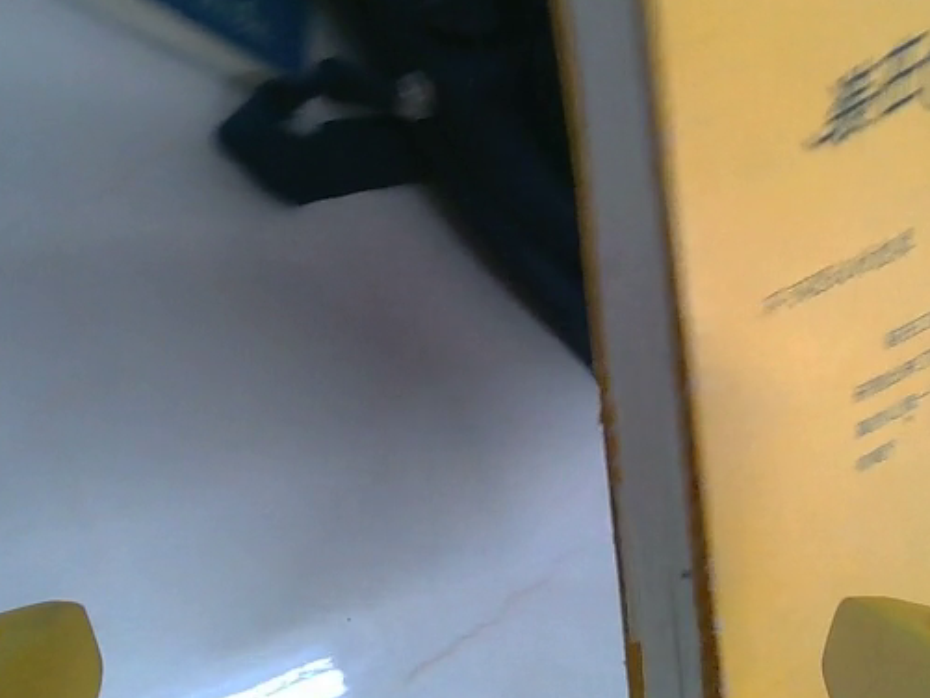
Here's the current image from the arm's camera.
- From the camera's view, to catch the book at (856, 292) before it topples sideways into the black strap at (320, 132), put the support on its right or left side?
= left
- An arrow in the image starts at the black strap at (320, 132) and ends at the book at (856, 292). Ignoring vertical movement, which way does it point, right or left?
= right
- If a fog effect that thickens with distance were added to this image, which of the black strap at (320, 132) or the book at (856, 292) would stay more clearly visible?
= the book
